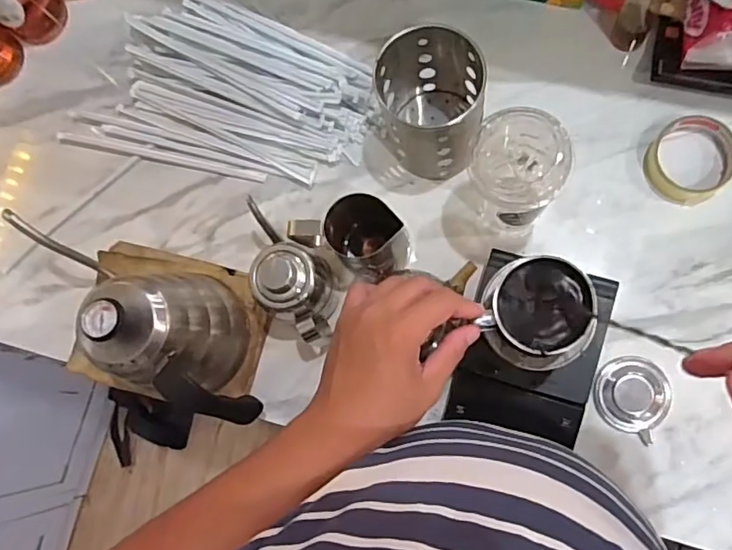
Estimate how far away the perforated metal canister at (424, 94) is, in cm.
57.3
